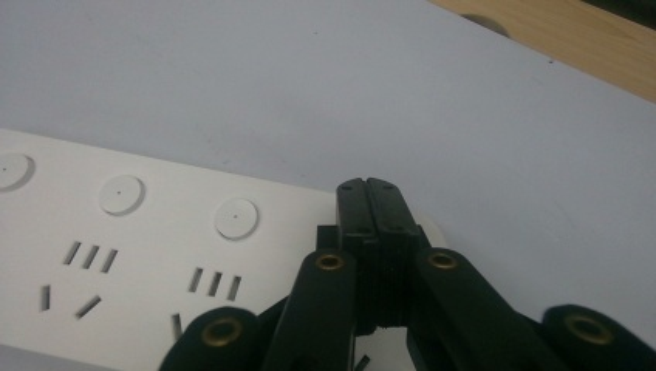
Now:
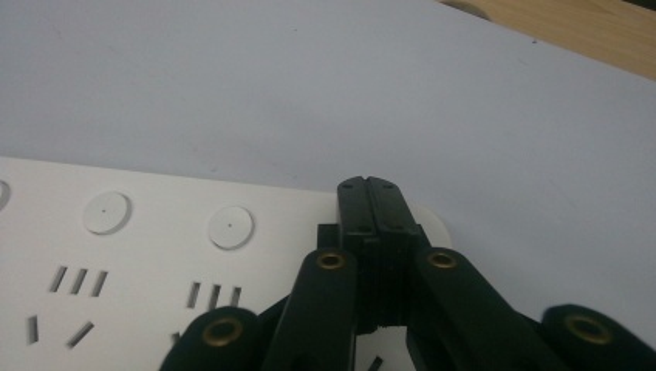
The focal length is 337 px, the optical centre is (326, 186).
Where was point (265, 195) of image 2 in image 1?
[272, 191]
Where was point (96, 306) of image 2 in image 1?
[105, 282]
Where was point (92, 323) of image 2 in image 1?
[99, 297]
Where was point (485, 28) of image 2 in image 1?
[502, 44]
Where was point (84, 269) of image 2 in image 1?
[96, 246]
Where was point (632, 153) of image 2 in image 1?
[639, 180]
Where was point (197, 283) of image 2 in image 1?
[200, 269]
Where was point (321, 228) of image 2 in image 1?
[320, 229]
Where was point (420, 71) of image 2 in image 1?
[434, 82]
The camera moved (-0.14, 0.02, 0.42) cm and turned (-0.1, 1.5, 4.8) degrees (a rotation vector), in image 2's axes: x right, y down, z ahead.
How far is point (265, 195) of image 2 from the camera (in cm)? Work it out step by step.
Match in image 1: (272, 191)
Lens distortion: small
With the camera's turn undone = (272, 191) rotated by (0.1, -1.5, -4.8) degrees = (264, 195)
Parallax in x = 264 − 265 = -1 px, too small to triangulate
Depth ≈ 11.4 cm
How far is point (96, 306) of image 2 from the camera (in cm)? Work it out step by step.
Match in image 1: (105, 282)
Lens distortion: small
With the camera's turn undone = (105, 282) rotated by (0.1, -1.5, -4.8) degrees = (101, 302)
Parallax in x = 101 − 96 = 5 px, too small to triangulate
Depth ≈ 9.7 cm
